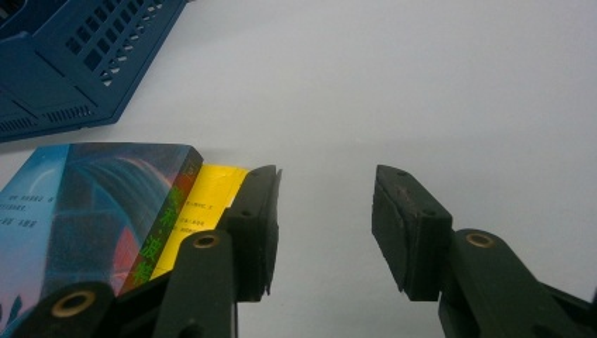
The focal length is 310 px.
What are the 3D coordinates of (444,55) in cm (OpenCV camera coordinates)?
(10.7, -8.4, 22.2)

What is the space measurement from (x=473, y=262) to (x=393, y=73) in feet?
0.627

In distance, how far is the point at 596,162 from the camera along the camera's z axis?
5.90 inches

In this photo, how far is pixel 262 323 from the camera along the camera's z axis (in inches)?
6.00

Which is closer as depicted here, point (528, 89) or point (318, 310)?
point (318, 310)

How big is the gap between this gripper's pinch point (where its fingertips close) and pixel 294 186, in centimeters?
8.2

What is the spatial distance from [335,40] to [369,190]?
0.518 feet

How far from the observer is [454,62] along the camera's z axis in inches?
8.50

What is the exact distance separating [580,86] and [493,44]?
0.203 feet

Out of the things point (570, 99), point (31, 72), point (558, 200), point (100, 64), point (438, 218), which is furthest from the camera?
point (100, 64)

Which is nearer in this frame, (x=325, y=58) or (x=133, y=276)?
(x=133, y=276)

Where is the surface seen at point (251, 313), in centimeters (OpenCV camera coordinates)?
(-2.4, 7.3, 15.7)

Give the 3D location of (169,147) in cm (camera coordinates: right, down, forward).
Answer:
(-8.3, -1.5, 19.8)

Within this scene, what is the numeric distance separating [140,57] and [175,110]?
108 millimetres

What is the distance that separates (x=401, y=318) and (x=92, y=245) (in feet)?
0.546

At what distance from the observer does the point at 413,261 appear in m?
0.073

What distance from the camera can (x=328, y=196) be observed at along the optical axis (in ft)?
0.599

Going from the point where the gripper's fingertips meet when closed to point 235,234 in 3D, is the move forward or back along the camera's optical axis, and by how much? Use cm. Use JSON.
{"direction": "back", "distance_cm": 3.9}

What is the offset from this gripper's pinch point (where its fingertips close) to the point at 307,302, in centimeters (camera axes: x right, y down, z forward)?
(-0.4, 5.7, 4.0)

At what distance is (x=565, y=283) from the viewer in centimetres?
12.7

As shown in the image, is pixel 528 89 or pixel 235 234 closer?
pixel 235 234

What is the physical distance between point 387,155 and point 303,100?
0.084 m

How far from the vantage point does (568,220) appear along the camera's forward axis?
0.140m

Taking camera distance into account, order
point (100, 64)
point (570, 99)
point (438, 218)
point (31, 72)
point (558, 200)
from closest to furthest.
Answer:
point (438, 218), point (558, 200), point (570, 99), point (31, 72), point (100, 64)

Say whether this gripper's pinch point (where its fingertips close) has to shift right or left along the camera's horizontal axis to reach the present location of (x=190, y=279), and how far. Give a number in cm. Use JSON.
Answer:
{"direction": "left", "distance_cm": 2.9}

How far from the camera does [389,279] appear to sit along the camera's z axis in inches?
5.81

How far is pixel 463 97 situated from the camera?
19.6 centimetres
